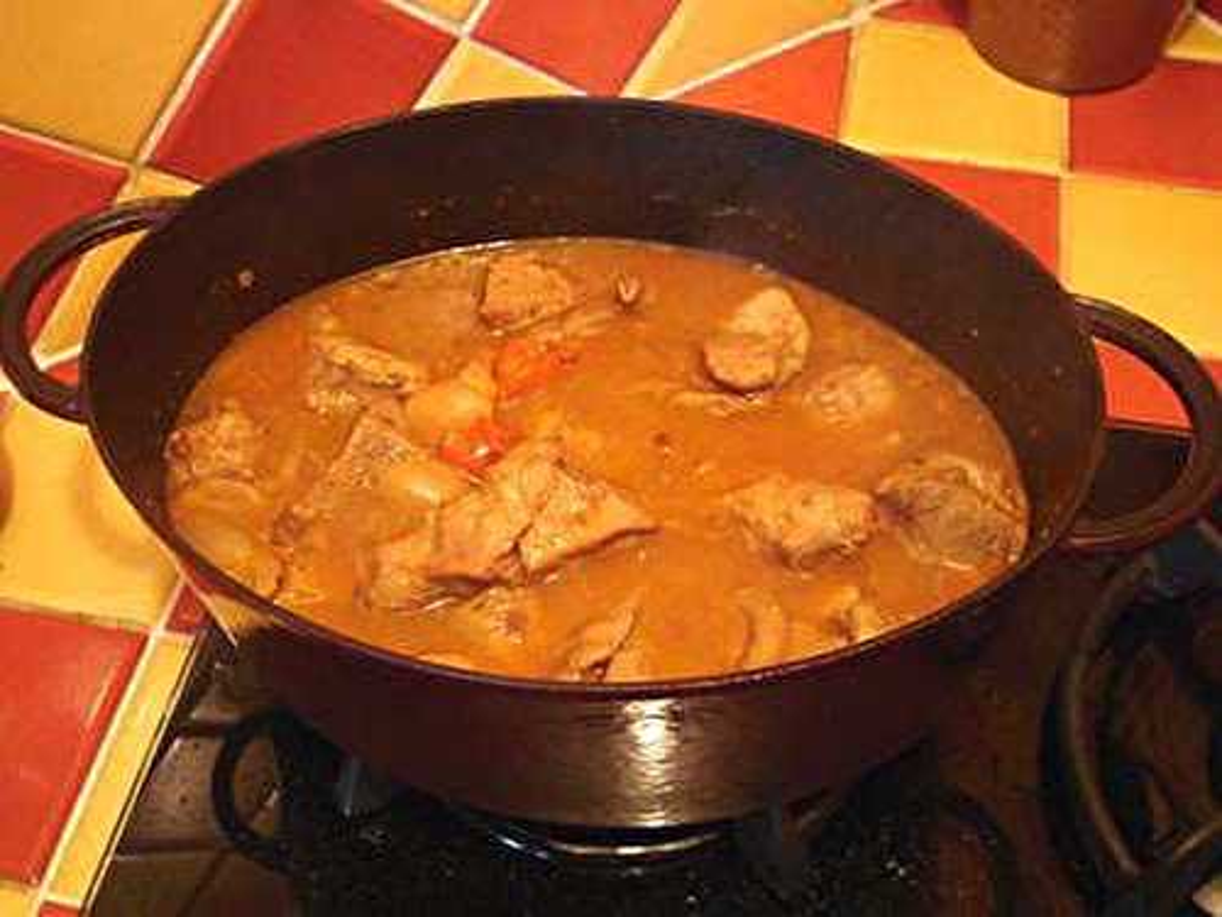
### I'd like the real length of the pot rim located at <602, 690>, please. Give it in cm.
Approximately 27.4 cm

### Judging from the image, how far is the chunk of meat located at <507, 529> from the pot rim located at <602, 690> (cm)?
Approximately 13.2 cm

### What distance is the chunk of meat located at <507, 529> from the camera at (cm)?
Approximately 71.5 cm

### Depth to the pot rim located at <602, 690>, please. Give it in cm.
Approximately 59.2 cm

